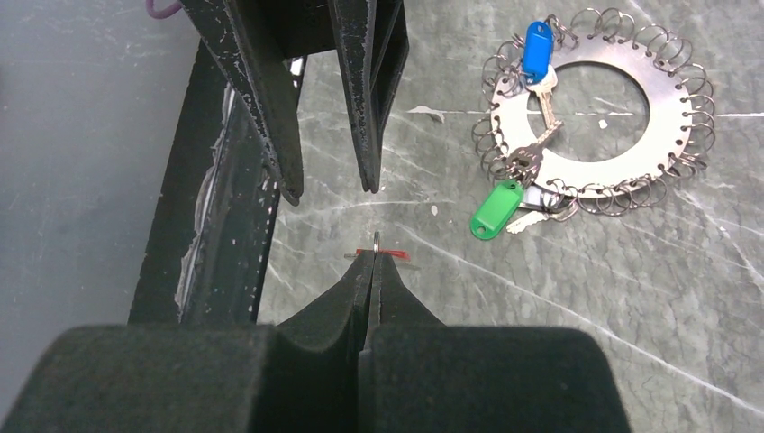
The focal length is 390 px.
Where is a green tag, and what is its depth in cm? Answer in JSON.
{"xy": [497, 209], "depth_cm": 28.9}
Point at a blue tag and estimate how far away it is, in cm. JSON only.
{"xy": [540, 38], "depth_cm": 30.0}
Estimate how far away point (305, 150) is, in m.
0.34
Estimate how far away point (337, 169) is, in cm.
33.2
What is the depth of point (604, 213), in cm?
27.7
